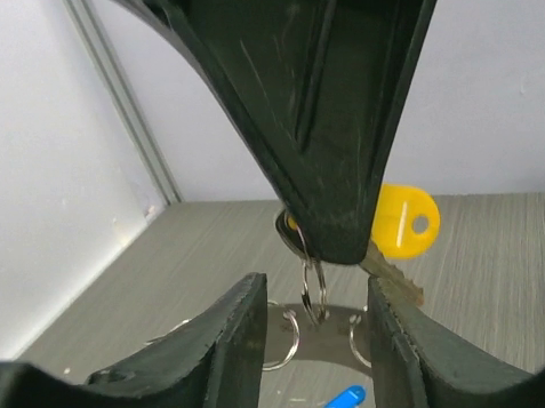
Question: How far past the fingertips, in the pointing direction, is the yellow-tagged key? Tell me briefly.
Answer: Approximately 1.2 centimetres.

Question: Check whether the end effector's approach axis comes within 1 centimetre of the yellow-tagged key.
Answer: No

